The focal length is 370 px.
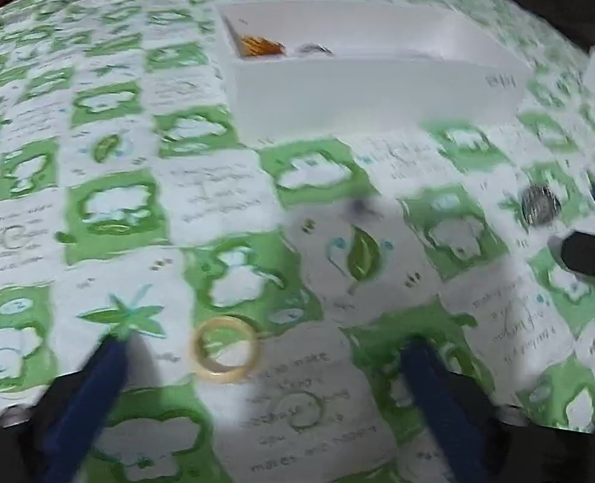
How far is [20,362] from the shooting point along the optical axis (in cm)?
9.9

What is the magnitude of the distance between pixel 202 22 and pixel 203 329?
0.890 feet

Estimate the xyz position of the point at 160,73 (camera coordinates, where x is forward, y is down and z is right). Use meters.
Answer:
(0.214, -0.111, -0.088)

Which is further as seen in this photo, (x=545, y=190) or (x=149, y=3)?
(x=149, y=3)

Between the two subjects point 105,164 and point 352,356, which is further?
point 105,164

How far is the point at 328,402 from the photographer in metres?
0.108

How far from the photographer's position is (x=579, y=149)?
0.692 ft

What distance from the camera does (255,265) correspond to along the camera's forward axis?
0.136 m

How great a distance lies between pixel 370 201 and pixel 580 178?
16.0cm

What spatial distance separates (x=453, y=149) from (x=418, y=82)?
0.137ft

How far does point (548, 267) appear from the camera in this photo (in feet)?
0.480

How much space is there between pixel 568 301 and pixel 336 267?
111mm

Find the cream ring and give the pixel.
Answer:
(226, 350)

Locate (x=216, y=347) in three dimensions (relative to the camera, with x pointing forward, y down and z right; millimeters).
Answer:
(115, 34, -26)

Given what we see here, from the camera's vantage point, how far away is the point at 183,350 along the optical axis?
11.3cm

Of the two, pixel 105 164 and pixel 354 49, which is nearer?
pixel 105 164

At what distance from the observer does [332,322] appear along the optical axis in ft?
0.409

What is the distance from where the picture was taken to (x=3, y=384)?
9.3 cm
